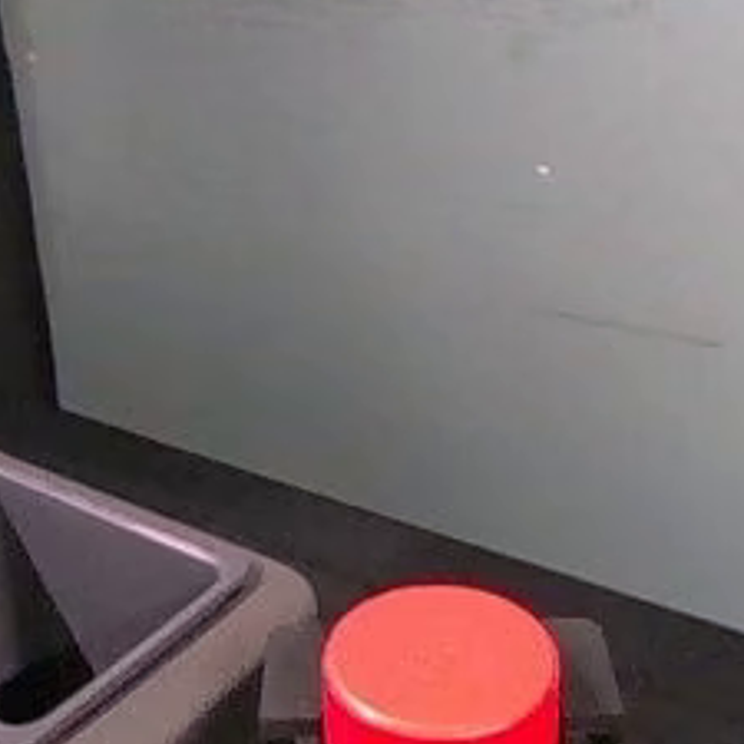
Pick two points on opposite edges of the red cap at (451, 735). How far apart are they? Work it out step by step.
Physical span ≈ 2.3 cm
Edge pixels: (325, 735), (557, 735)
Span in the image = 557 - 325 = 232 px
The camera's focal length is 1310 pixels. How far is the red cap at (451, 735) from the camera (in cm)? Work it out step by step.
Depth = focal length × physical span / span in the image = 1310 × 2.3 / 232 = 13.0 cm
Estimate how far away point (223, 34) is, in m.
0.851
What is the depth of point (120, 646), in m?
0.226
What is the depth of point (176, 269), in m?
0.954
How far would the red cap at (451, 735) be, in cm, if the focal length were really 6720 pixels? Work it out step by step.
Depth = focal length × physical span / span in the image = 6720 × 2.3 / 232 = 66.6 cm
